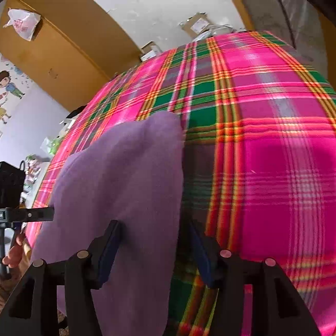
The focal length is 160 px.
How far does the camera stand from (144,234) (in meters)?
0.105

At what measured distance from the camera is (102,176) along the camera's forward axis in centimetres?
13.8

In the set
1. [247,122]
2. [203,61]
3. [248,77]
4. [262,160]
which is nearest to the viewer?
[262,160]

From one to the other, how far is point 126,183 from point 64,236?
93mm

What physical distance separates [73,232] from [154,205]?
9.2cm

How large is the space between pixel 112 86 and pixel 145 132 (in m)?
0.515

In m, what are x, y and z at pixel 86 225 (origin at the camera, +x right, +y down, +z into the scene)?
(-0.075, 0.052, 0.125)

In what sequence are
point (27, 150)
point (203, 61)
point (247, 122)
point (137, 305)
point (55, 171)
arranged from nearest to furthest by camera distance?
point (137, 305) < point (247, 122) < point (203, 61) < point (55, 171) < point (27, 150)

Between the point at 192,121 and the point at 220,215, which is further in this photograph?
the point at 192,121

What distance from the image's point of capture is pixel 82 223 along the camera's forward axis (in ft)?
0.417

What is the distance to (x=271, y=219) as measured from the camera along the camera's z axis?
91 mm

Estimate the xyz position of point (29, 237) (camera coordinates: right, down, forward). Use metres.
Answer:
(-0.393, 0.192, 0.288)

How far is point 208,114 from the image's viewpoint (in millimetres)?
181

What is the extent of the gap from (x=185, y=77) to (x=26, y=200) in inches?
56.72

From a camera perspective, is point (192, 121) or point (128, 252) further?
point (192, 121)

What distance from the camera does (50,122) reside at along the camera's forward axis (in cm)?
126.2

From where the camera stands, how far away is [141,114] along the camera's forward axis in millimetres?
262

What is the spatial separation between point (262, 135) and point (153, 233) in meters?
0.130

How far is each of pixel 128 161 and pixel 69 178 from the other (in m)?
0.085

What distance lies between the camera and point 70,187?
0.153 m

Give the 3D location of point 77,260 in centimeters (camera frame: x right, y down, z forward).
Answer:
(-4.5, 4.6, 6.0)

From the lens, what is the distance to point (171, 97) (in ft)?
0.803
